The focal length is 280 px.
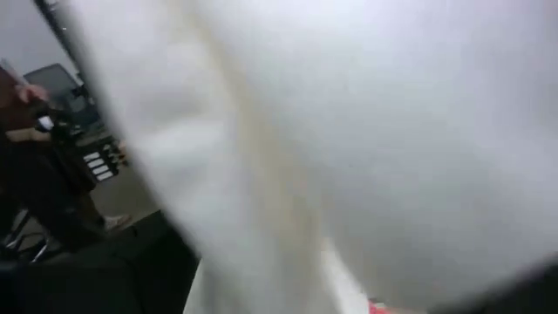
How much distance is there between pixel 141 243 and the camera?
0.209 feet

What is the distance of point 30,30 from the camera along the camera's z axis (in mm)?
1680

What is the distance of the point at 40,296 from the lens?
1.43 inches

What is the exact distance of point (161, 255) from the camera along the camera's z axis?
0.220ft

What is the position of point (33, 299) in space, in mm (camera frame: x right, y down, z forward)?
(-31, 18, 35)

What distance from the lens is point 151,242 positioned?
0.065 meters

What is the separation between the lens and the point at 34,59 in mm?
1693

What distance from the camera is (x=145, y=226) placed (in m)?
0.071

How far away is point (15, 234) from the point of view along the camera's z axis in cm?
230.7

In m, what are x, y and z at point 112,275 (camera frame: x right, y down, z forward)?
(-0.030, 0.022, 0.052)

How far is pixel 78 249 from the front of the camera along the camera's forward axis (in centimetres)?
47.1

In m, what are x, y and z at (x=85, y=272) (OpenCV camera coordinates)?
(-0.033, 0.020, 0.047)
